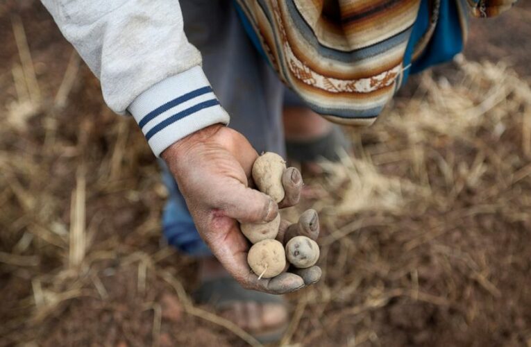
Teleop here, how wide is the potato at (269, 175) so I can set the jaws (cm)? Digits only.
3.0
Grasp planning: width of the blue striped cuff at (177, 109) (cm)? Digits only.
7.5
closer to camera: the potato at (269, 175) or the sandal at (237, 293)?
potato
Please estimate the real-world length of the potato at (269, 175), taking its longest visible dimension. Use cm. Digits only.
5.0
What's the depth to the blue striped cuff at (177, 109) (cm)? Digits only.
82.5
